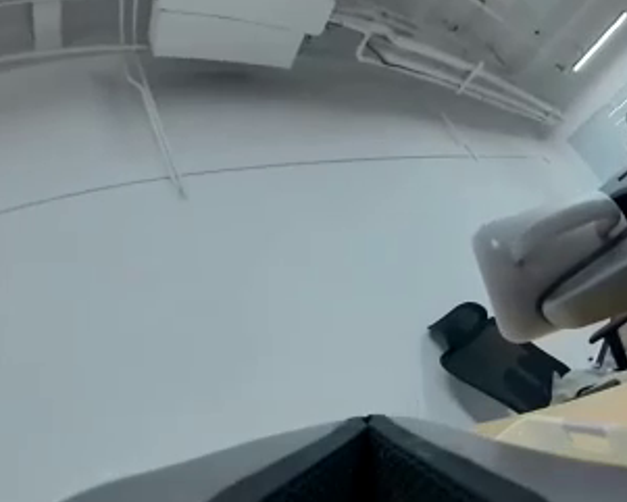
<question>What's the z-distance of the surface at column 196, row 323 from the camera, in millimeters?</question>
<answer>about 1008 mm</answer>
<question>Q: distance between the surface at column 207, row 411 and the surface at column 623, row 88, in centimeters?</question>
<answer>about 637.2 cm</answer>
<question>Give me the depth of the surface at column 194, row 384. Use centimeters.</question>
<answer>about 90.4 cm</answer>
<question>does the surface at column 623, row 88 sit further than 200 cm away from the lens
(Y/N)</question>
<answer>Y</answer>
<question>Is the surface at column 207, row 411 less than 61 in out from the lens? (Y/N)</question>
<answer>Y</answer>
